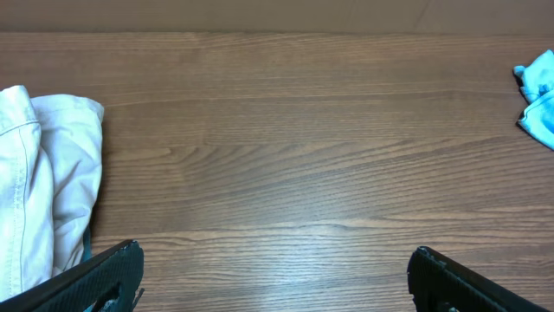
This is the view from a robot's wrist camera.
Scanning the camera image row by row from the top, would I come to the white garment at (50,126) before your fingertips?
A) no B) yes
B
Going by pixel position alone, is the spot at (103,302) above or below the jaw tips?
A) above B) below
B
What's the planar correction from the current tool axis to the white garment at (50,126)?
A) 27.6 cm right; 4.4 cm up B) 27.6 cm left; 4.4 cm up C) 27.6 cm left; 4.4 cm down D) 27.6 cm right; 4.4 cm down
C
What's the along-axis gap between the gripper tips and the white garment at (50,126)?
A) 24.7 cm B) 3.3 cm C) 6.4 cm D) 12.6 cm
A
